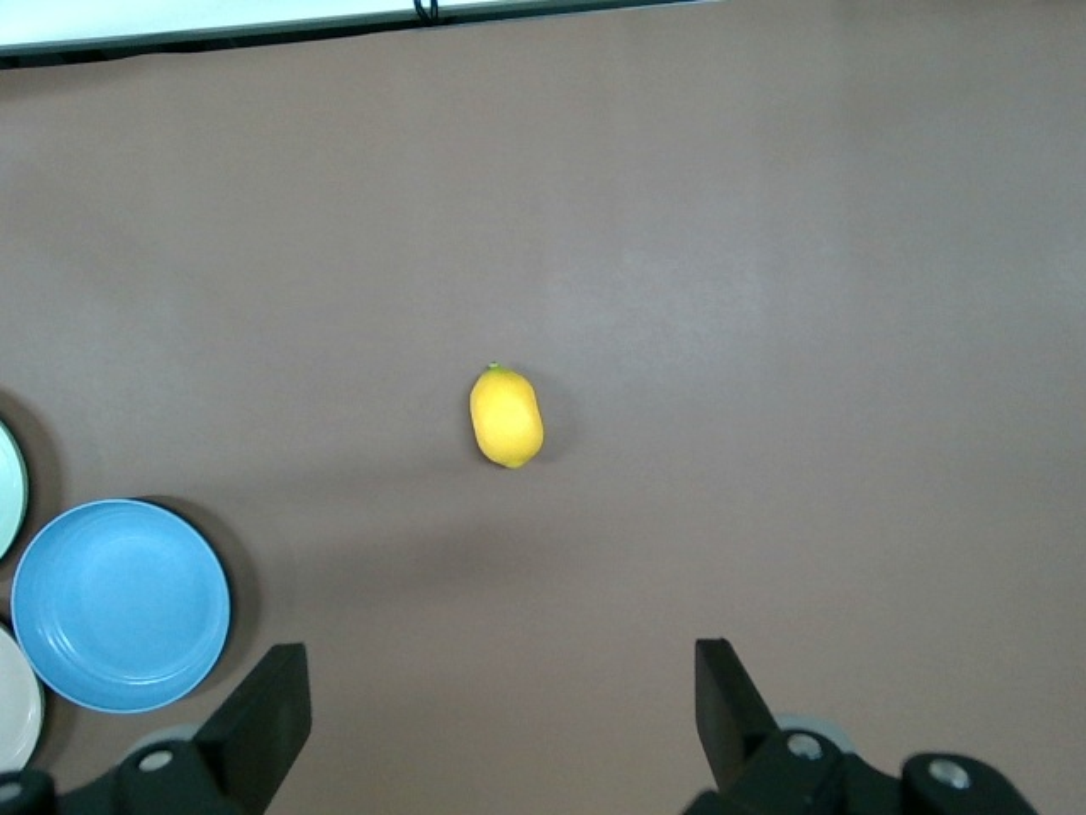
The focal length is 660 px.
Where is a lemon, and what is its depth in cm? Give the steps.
Pixel: (506, 420)
Opposite edges: (494, 363), (517, 466)
Size in the image = sqrt((517 - 494)**2 + (466 - 363)**2) = 106 px
Physical size ~ 8.9 cm
Distance from the camera = focal length * physical size / size in the image = 660 * 8.9 / 106 = 55.4 cm
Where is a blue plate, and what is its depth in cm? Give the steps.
Pixel: (119, 593)
Opposite edges: (12, 606), (228, 606)
Size in the image = 228 - 12 = 216 px
Physical size ~ 18.9 cm
Distance from the camera = focal length * physical size / size in the image = 660 * 18.9 / 216 = 57.7 cm
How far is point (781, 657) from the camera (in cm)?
61.3
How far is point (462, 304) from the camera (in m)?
0.600
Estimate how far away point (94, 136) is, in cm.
59.6
